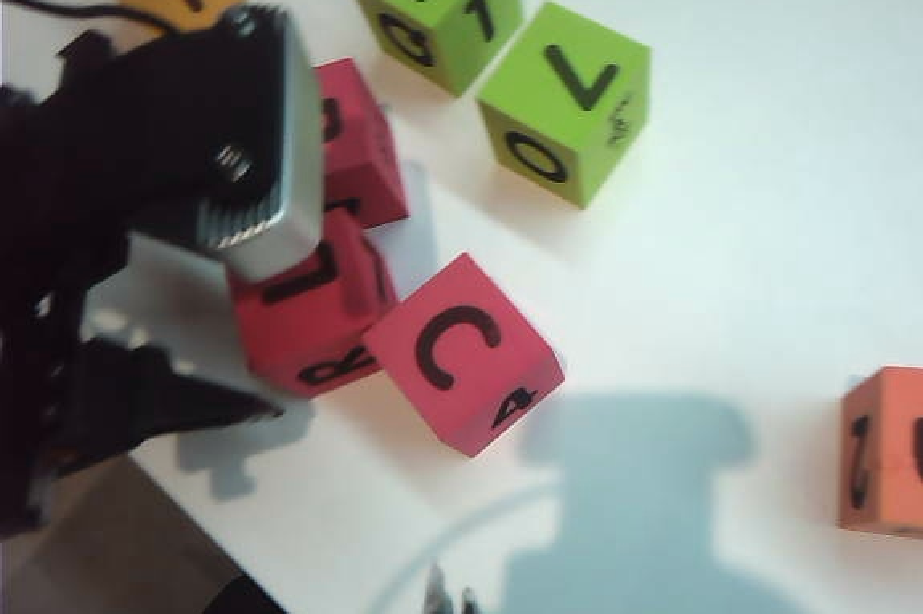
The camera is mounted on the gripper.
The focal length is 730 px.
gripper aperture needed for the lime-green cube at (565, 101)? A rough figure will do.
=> 65 millimetres
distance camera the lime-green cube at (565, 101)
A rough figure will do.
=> 279 millimetres
